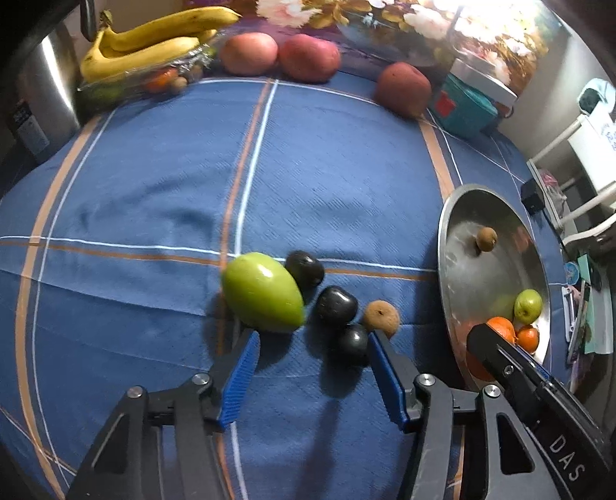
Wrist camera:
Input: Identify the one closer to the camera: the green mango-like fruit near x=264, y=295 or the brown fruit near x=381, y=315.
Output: the green mango-like fruit
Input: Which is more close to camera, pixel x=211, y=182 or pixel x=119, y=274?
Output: pixel x=119, y=274
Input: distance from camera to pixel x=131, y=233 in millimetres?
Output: approx. 138 millimeters
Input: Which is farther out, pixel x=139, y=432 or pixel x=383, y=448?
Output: pixel x=383, y=448
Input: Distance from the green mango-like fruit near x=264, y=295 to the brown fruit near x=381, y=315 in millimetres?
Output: approx. 75 millimeters
